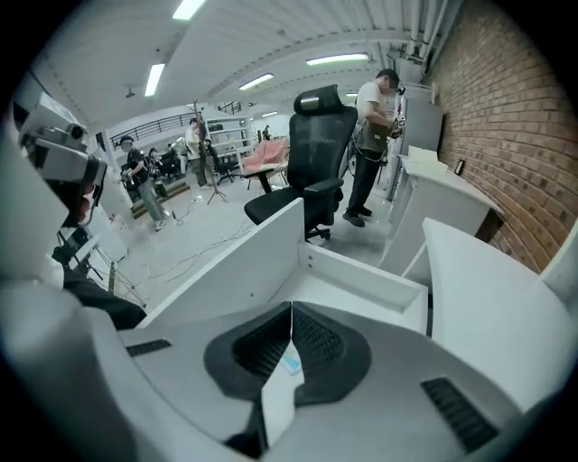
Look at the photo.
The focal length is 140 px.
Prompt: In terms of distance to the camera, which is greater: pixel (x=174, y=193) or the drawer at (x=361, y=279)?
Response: Pixel (x=174, y=193).

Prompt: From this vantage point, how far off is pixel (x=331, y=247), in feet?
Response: 4 ft.

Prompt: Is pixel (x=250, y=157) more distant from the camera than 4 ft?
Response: Yes.

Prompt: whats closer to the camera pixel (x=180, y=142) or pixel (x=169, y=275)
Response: Pixel (x=169, y=275).

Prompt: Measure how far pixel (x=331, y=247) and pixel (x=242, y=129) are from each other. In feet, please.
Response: 16 ft.

